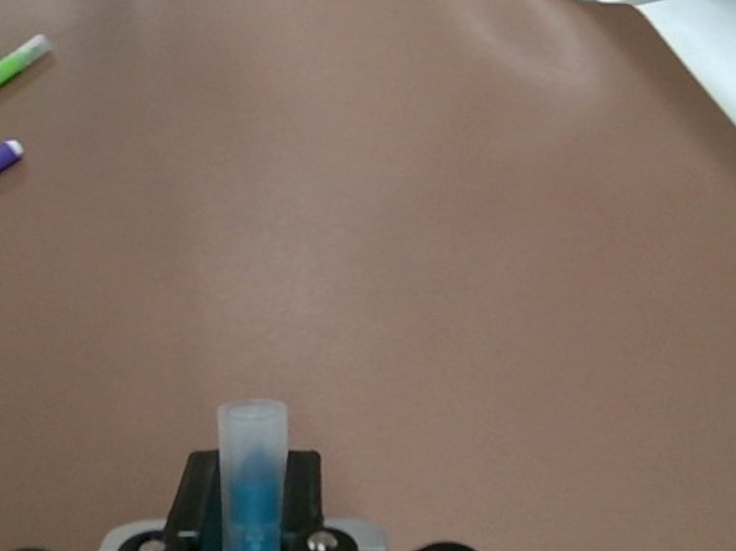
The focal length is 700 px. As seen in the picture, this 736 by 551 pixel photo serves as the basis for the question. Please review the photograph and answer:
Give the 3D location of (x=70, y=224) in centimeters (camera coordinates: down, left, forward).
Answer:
(-3.4, 19.9, 44.5)

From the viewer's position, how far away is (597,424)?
1.188 ft

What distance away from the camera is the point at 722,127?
1.590ft

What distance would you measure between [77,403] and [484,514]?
0.718 feet

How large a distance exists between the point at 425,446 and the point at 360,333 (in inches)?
2.89

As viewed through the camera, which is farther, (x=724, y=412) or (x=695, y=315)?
(x=695, y=315)

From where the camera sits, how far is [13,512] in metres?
0.33

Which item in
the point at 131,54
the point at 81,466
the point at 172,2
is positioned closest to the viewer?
the point at 81,466

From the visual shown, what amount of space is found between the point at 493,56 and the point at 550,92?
0.06 metres

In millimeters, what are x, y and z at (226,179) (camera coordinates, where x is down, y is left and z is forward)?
(-66, 98, 468)

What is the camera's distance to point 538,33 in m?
0.55

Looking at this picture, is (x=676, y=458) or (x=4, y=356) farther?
(x=4, y=356)

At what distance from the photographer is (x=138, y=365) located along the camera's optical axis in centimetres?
38.3

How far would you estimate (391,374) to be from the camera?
0.38 m

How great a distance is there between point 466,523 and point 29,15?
56.5cm

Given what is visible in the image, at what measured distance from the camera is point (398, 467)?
0.35 m

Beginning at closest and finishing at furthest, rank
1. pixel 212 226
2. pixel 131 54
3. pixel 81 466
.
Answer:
pixel 81 466
pixel 212 226
pixel 131 54

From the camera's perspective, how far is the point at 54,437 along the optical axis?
35.8 centimetres

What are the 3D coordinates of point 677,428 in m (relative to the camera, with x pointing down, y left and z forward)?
(0.075, -0.152, 0.361)

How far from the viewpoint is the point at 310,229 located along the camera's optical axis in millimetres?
441

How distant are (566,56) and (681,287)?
21.3cm

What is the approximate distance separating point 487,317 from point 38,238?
0.955 ft

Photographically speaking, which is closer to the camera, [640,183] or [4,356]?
[4,356]
